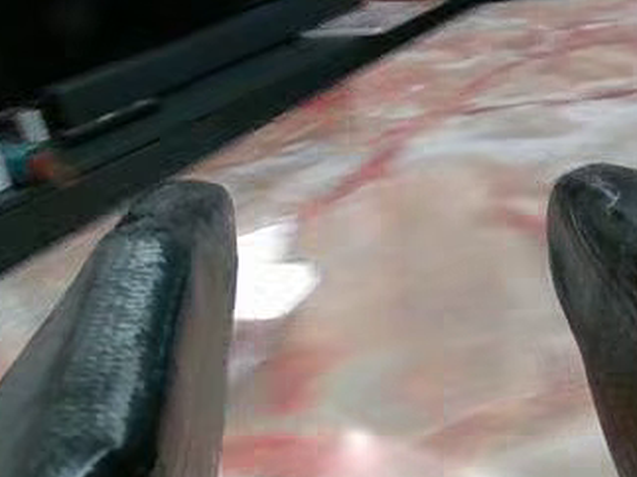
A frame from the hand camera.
Input: Tell me the distance from the viewpoint to pixel (486,336). Round it. Reply in plain English.
Output: Around 32 cm.
Input: How far off is pixel (630,426) from pixel (318,255)? Round it. Reply in plain English.
Output: Close to 34 cm.
Input: Which is nearer to the camera, would you say: pixel (369,288) or pixel (630,426)? Reply in plain English.
Output: Pixel (630,426), by the look of it.
Input: What depth does the camera see pixel (448,426) at? Round it. Reply in plain English.
Output: 28 cm from the camera.
Input: Check which of pixel (290,340) and pixel (318,255) is farther from the camera. Reply in plain English.
Output: Pixel (318,255), it's more distant.
